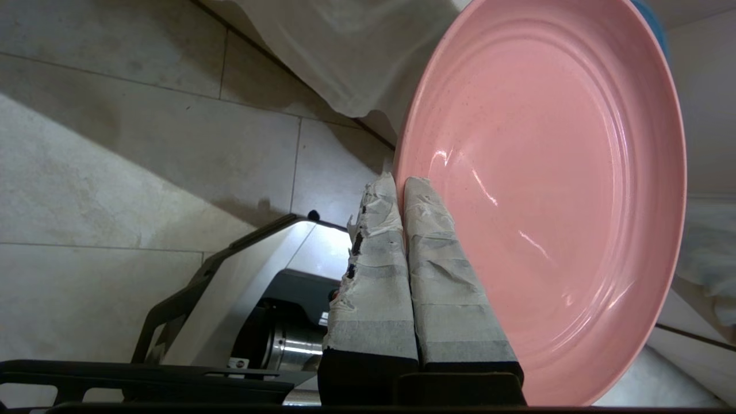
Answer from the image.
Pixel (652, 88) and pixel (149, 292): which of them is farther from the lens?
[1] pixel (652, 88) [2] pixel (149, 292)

2

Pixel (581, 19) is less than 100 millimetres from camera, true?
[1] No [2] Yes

1

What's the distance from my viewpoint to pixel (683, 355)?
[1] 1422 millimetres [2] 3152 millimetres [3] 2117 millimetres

1

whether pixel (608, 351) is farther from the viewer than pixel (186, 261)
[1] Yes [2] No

2

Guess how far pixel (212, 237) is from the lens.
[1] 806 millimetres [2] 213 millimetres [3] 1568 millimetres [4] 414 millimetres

1

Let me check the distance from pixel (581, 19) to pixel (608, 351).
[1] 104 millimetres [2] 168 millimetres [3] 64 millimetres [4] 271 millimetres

2

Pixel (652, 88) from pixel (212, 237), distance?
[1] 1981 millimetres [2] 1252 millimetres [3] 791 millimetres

3

